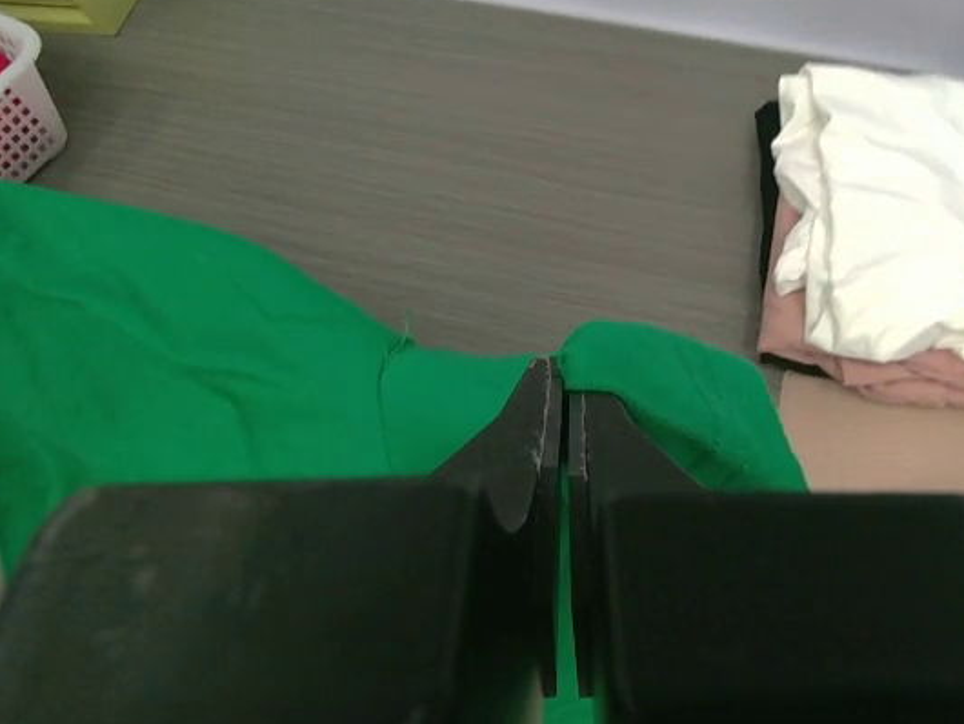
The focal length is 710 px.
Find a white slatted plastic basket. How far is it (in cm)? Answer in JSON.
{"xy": [31, 137], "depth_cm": 60.3}
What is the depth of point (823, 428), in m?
0.486
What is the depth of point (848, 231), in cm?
46.2
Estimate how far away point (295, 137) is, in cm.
64.1
